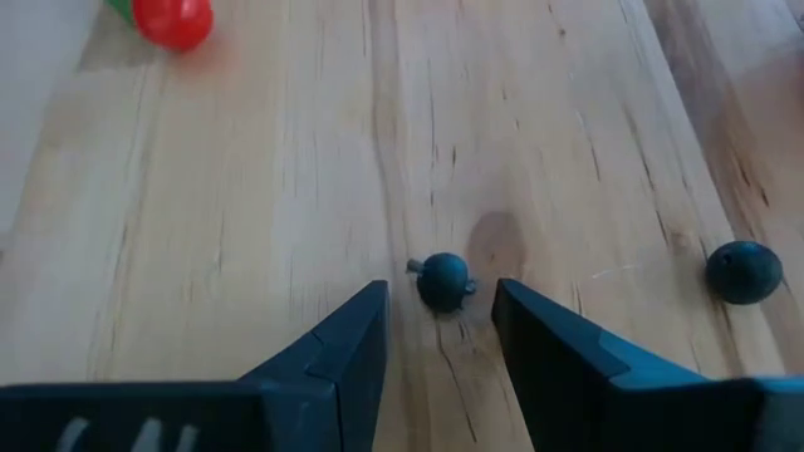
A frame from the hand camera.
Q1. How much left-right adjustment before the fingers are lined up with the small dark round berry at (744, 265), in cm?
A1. Right 7.1 cm.

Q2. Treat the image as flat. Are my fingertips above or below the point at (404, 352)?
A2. Above.

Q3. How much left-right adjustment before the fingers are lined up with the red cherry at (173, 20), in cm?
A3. Left 9.2 cm.

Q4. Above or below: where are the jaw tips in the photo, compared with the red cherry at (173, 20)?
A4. Below.

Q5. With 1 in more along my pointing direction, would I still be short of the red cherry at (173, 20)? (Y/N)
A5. Y.

